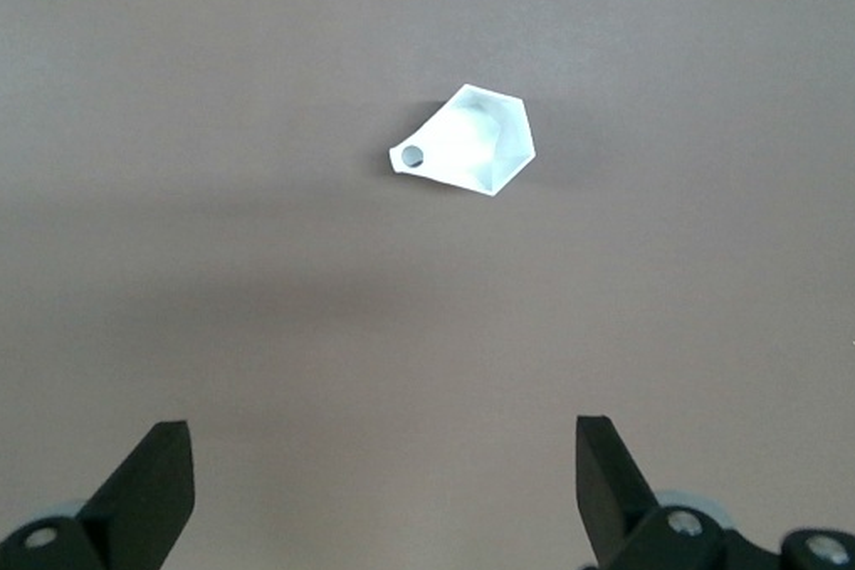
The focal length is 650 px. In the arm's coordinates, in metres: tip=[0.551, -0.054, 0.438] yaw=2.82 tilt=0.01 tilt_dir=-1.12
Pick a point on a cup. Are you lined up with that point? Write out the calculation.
Cup: pixel (467, 140)
Going straight down, the gripper lands at: (414, 205)
Offset right in the picture ≈ 0.046 m
Offset up in the picture ≈ 0.061 m
Picture right, in the arm's axes = (cos(yaw), sin(yaw)) = (cos(2.82), sin(2.82)) = (-0.949, 0.316)
Picture up, in the arm's axes = (-sin(yaw), cos(yaw)) = (-0.316, -0.949)
Move = offset right × picture right + offset up × picture up = 0.046 × (-0.949, 0.316) + 0.061 × (-0.316, -0.949) = (-0.063, -0.043) m
Target = tip + move = (0.551, -0.054) + (-0.063, -0.043) = (0.488, -0.097) m
Length of the move = √((-0.063)² + (-0.043)²) = 0.076 m
Lined up (within 0.02 m)? 0.076 ≥ 0.02, so no
